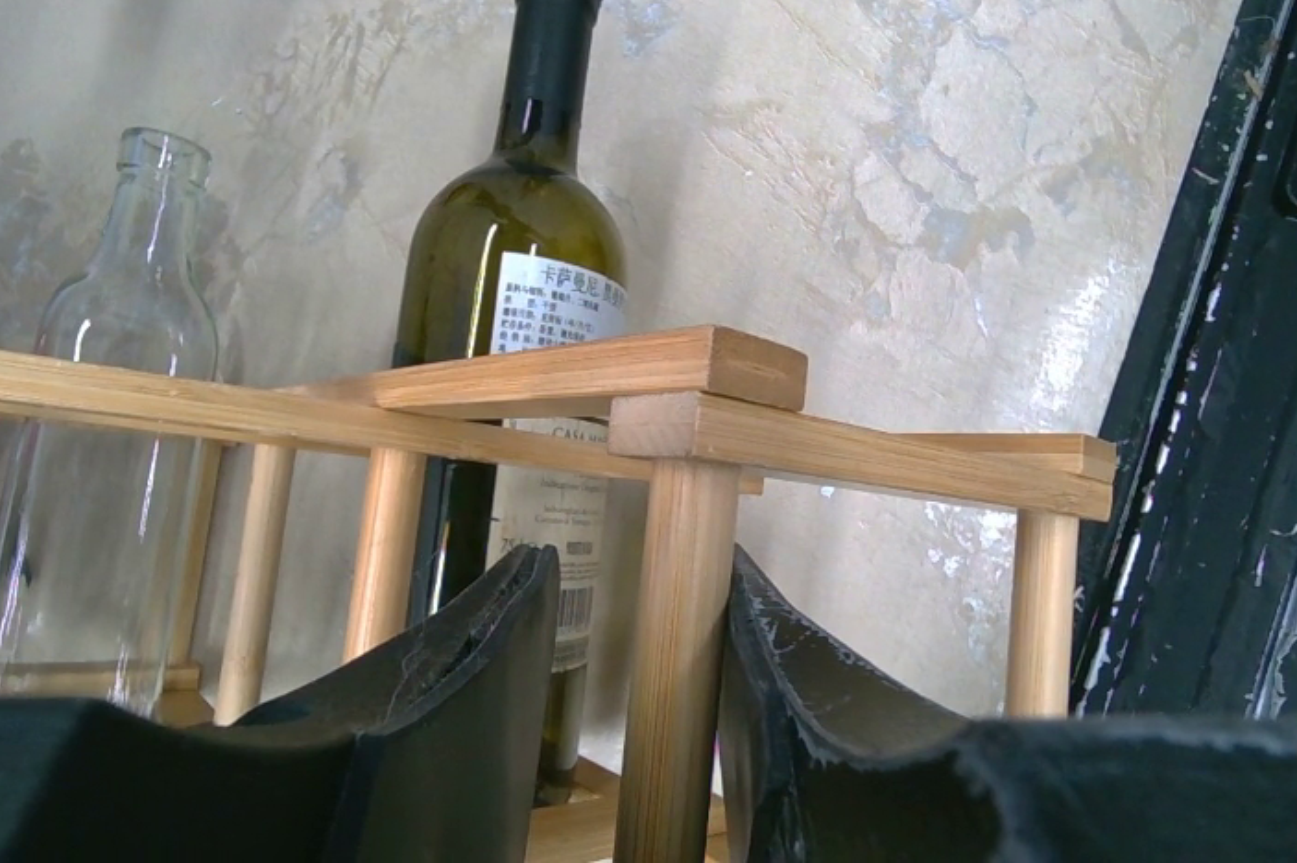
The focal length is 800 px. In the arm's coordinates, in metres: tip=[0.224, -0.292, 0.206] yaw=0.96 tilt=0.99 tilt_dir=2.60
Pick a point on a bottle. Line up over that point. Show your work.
Bottle: at (48, 559)
Where the gripper would land: (700, 556)
Error right in the picture ≈ -0.226 m
Error up in the picture ≈ -0.002 m
Picture right, in the arm's axes = (cos(yaw), sin(yaw)) = (cos(0.96), sin(0.96)) = (0.574, 0.819)
Picture up, in the arm's axes = (-sin(yaw), cos(yaw)) = (-0.819, 0.574)
Move = error right * picture right + error up * picture up = -0.226 * (0.574, 0.819) + (-0.002) * (-0.819, 0.574) = (-0.128, -0.186) m
New position = tip + move = (0.224, -0.292) + (-0.128, -0.186) = (0.096, -0.478) m
Length of the move = sqrt((-0.128)^2 + (-0.186)^2) = 0.226 m
Lined up to begin with (within 0.02 m)? 0.226 >= 0.02, so no
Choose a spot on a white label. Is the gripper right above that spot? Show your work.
White label: at (559, 301)
Where the gripper would land: (700, 556)
Error right in the picture ≈ -0.034 m
Error up in the picture ≈ 0.076 m
Picture right, in the arm's axes = (cos(yaw), sin(yaw)) = (cos(0.96), sin(0.96)) = (0.574, 0.819)
Picture up, in the arm's axes = (-sin(yaw), cos(yaw)) = (-0.819, 0.574)
Move = error right * picture right + error up * picture up = -0.034 * (0.574, 0.819) + 0.076 * (-0.819, 0.574) = (-0.082, 0.016) m
New position = tip + move = (0.224, -0.292) + (-0.082, 0.016) = (0.142, -0.276) m
Length of the move = sqrt((-0.082)^2 + 0.016^2) = 0.084 m
Lined up (within 0.02 m)? 0.084 >= 0.02, so no
